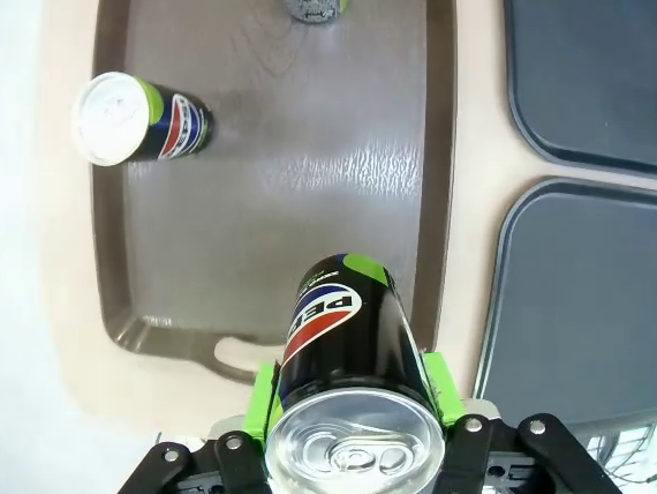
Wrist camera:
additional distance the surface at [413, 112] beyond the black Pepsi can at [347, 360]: 8 inches
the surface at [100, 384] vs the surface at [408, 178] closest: the surface at [408, 178]
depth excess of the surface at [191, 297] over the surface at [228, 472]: 10 inches
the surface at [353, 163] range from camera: 13 inches
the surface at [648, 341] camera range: 14 inches
